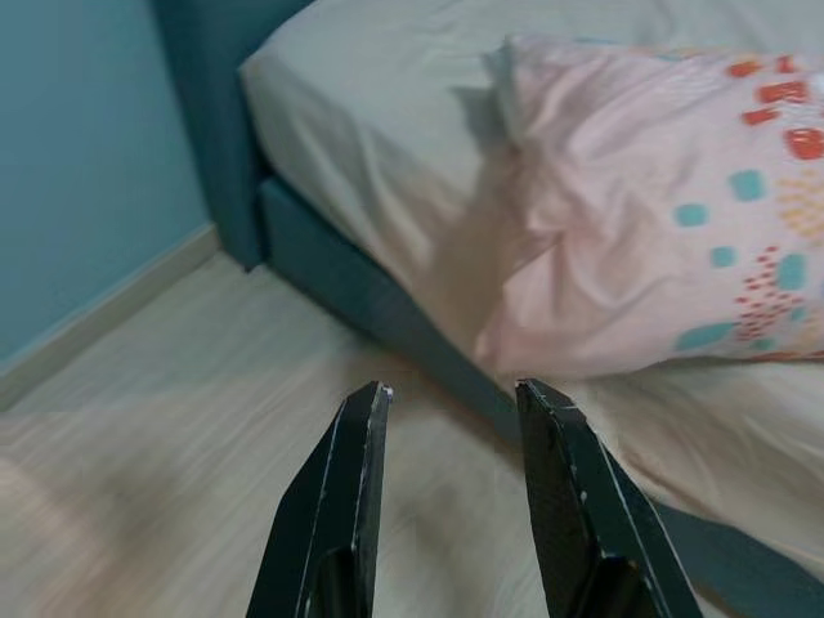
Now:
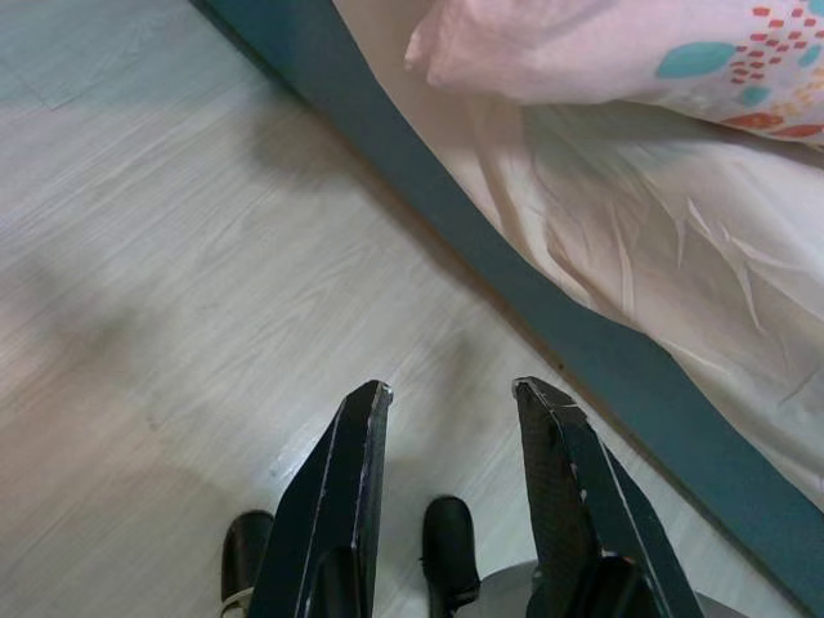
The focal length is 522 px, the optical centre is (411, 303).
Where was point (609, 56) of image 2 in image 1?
[635, 344]
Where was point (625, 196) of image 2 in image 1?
[682, 411]
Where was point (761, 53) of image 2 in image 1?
[755, 322]
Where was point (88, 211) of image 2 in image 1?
[216, 470]
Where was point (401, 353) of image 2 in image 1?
[502, 570]
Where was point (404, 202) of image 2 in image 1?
[481, 417]
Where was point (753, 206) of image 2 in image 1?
[803, 413]
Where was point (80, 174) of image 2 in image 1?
[209, 438]
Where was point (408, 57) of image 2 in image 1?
[479, 352]
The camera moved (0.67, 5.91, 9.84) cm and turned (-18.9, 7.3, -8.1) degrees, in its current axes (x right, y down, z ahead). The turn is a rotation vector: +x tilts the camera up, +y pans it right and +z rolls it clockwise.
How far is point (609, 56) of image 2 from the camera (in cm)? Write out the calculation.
Same point in image 1: (635, 344)
Lens distortion: small
With the camera's turn undone = (635, 344) rotated by (18.9, -7.3, 8.1) degrees = (568, 198)
Disparity in y = 198 - 56 = 142 px
Pixels from centre = 198 - 303 = -105 px
Depth = (focal length * move down - pixels from centre * move ahead) / disparity = (522 * 5.91 - (-105) * 9.84) / 142 = (3085.02 - (-1033.2)) / 142 = 4118.22 / 142 = 29.0 cm
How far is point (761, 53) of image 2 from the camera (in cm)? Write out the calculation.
Same point in image 1: (755, 322)
Lens distortion: small
With the camera's turn undone = (755, 322) rotated by (18.9, -7.3, 8.1) degrees = (680, 194)
Disparity in y = 194 - 53 = 141 px
Pixels from centre = 194 - 303 = -109 px
Depth = (focal length * move down - pixels from centre * move ahead) / disparity = (522 * 5.91 - (-109) * 9.84) / 141 = (3085.02 - (-1072.56)) / 141 = 4157.58 / 141 = 29.5 cm
